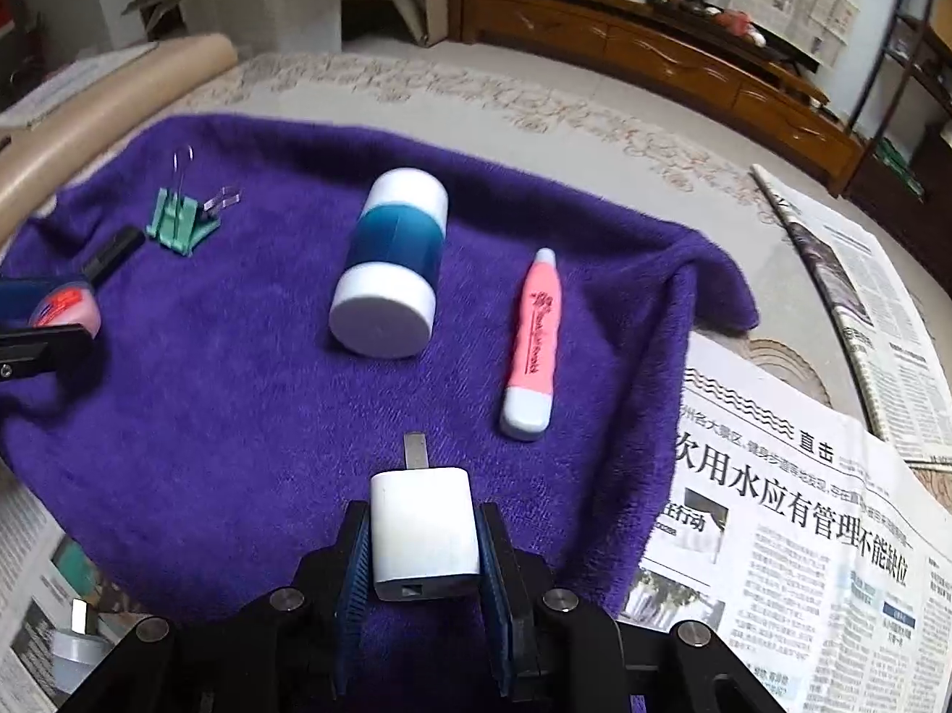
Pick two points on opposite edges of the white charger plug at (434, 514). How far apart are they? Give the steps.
Actual span ≈ 2.5 cm
Opposite edges: (370, 520), (474, 511)
Apparent span = √((474 - 370)² + (520 - 511)²) = 104 px
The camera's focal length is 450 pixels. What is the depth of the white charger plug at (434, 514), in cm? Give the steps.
Distance = focal length · actual span / apparent span = 450 · 2.5 / 104 = 10.8 cm
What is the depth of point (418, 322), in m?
0.143
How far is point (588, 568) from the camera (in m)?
0.109
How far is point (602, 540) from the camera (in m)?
0.112
